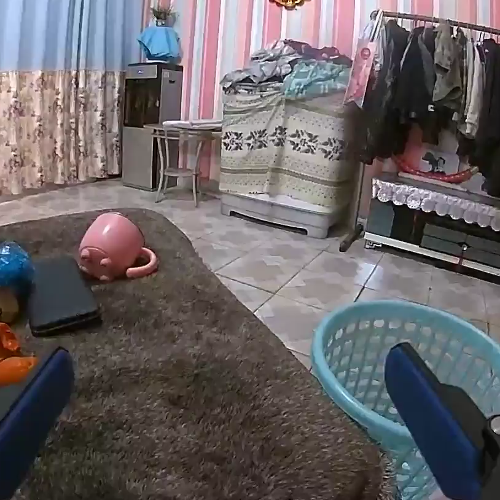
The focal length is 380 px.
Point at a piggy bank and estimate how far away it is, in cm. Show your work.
Position in the image: (111, 246)
Opposite edges: (111, 212), (119, 277)
Span in pixels = sqrt((119 - 111)^2 + (277 - 212)^2) = 65 px
True span ≈ 8.6 cm
Depth = focal length * true span / span in pixels = 380 * 8.6 / 65 = 50.3 cm
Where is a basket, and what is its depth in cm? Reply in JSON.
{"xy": [354, 340], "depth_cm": 45.9}
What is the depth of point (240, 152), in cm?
225.3
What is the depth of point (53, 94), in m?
2.506
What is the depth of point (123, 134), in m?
2.984
